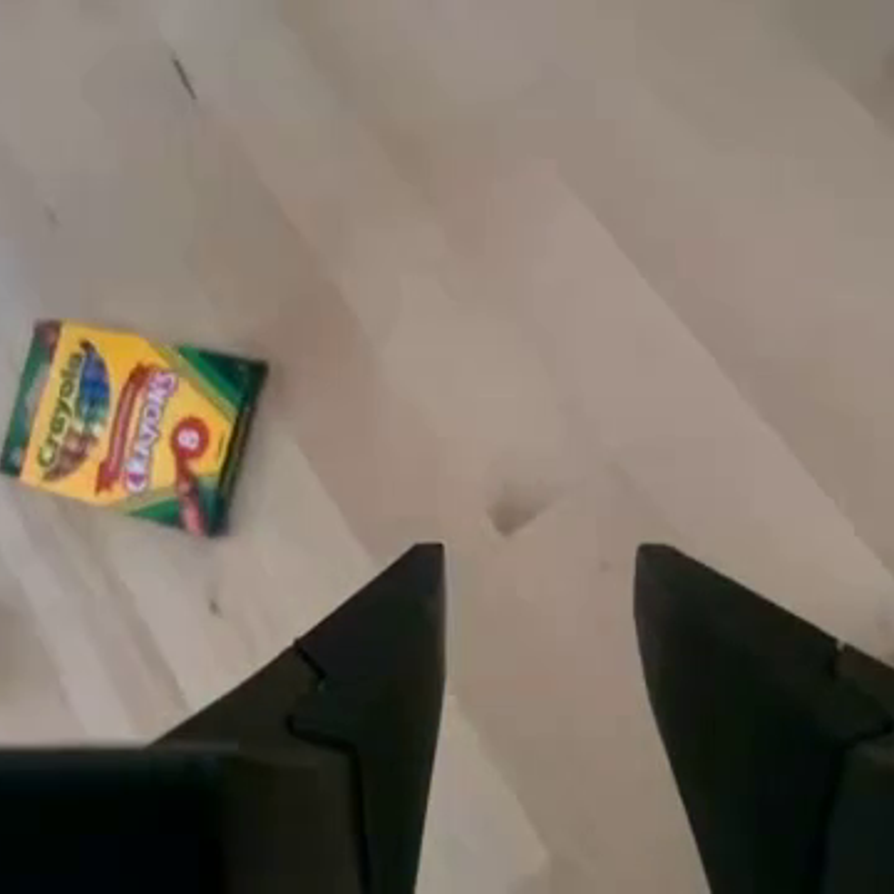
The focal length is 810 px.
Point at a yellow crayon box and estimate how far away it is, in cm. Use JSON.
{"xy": [132, 410], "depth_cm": 32.7}
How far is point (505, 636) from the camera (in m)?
0.280
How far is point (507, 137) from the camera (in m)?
0.309
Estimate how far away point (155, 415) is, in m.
0.324
